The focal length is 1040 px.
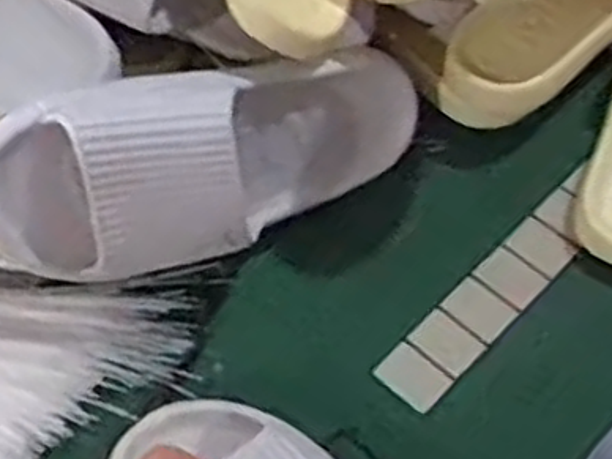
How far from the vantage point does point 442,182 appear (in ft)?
2.290

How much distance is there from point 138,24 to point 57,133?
0.098 meters

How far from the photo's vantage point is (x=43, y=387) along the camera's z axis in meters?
0.582

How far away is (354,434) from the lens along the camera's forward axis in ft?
1.972

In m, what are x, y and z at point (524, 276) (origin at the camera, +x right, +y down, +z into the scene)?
(0.137, 0.030, 0.647)

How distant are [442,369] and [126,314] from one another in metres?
0.190

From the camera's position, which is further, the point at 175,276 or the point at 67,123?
the point at 175,276

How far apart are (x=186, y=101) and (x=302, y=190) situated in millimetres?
114

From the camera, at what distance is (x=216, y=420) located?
0.562 meters

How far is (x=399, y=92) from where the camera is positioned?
659 millimetres

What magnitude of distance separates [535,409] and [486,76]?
0.216 metres

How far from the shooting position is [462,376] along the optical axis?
0.613m

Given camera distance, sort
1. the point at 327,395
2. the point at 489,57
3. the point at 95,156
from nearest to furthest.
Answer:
the point at 95,156
the point at 327,395
the point at 489,57

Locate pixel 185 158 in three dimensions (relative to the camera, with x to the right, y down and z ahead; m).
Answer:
(-0.064, -0.038, 0.555)

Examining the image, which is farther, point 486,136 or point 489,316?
point 486,136

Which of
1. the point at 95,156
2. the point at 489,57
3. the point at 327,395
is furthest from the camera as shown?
the point at 489,57

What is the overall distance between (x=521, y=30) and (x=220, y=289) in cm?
26.6

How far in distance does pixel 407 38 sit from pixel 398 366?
23.7 centimetres

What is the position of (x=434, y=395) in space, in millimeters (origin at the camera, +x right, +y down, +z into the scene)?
(75, 97, 606)

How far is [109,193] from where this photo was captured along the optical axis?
55.4 centimetres

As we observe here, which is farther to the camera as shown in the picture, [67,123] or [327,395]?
[327,395]

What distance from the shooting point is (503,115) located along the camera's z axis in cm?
68.5

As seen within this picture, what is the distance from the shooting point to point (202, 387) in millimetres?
604
